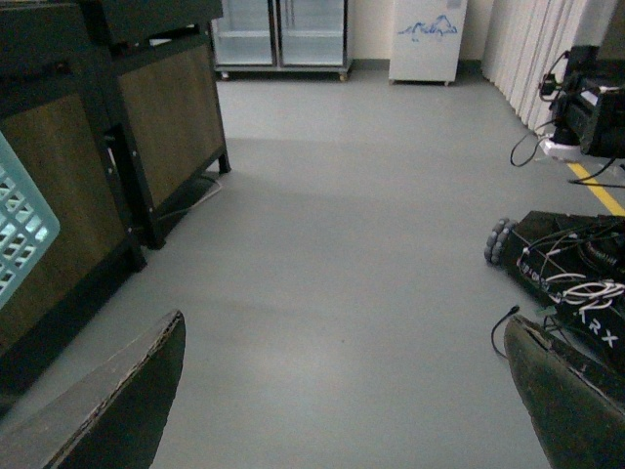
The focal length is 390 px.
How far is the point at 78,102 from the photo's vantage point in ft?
3.055

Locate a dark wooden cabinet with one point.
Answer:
(146, 126)

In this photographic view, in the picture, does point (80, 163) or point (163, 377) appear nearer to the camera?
point (163, 377)

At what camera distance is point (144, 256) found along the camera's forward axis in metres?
1.205

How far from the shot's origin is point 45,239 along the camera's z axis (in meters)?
0.498

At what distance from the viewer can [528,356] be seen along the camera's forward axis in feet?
0.291

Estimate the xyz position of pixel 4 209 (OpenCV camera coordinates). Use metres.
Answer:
(-0.327, -0.031, 0.408)

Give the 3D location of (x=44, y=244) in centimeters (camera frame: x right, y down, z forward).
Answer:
(-34.7, 0.7, 49.7)

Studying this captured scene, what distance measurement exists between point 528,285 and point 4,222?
1.074 metres

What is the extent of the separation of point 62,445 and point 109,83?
3.850ft

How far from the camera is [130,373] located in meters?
0.074

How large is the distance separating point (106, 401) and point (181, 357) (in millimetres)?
28

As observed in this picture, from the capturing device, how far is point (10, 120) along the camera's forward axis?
750 millimetres

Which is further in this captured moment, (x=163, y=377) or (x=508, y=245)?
(x=508, y=245)

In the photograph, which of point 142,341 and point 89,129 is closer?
point 142,341

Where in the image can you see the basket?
[20, 234]

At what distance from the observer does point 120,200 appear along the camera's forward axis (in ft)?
3.614

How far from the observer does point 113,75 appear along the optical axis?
40.63 inches
